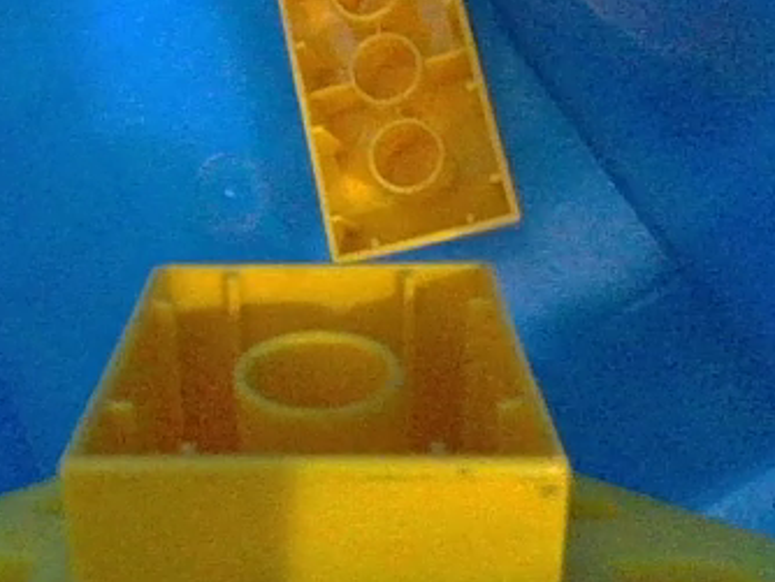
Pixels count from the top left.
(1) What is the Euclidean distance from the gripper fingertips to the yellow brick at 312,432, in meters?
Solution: 0.029 m
